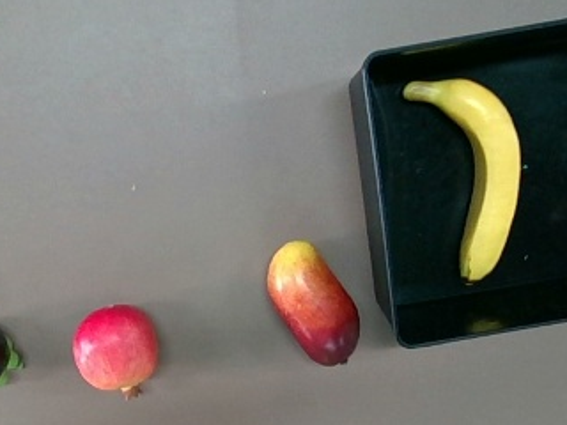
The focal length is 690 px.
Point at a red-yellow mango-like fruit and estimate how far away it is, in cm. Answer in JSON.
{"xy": [314, 301], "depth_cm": 60.6}
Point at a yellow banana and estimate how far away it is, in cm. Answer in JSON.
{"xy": [489, 170], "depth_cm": 60.6}
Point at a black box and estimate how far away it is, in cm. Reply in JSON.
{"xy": [381, 204], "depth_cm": 55.4}
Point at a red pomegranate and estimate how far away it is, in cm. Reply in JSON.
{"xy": [116, 347], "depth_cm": 60.6}
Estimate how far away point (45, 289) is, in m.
0.659
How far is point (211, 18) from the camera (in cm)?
61.0
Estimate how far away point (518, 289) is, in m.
0.654
